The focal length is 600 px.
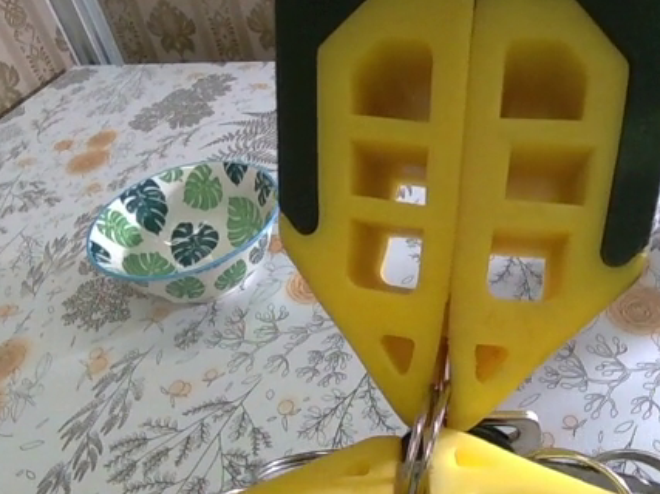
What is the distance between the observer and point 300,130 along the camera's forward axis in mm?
85

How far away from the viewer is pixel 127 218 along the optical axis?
16.72 inches

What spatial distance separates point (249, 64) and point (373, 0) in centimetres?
66.0

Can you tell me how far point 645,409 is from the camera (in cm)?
28.5

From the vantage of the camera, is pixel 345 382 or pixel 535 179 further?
pixel 345 382

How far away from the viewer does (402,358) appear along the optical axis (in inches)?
3.58

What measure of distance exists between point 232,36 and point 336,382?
558 mm

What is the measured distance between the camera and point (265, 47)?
2.495ft

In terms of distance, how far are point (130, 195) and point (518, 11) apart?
38.9 cm

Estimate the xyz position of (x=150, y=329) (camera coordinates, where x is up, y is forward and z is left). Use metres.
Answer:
(-0.053, 0.402, 0.114)

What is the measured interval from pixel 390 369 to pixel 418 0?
52 millimetres

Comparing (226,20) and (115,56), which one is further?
(115,56)

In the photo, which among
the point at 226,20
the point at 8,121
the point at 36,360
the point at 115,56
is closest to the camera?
the point at 36,360

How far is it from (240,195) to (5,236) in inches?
8.53

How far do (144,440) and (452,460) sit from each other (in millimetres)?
291

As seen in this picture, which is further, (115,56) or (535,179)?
(115,56)

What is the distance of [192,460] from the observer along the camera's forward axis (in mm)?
320

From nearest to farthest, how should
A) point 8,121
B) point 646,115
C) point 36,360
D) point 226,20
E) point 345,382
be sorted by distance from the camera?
point 646,115, point 345,382, point 36,360, point 8,121, point 226,20

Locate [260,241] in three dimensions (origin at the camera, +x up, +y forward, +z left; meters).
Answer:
(0.003, 0.376, 0.041)

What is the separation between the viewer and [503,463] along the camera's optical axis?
0.251 feet

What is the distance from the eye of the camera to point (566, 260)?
0.261 feet

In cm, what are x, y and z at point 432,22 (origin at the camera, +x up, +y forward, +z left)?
(2.9, 7.6, -1.3)

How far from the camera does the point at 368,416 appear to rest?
1.044 feet
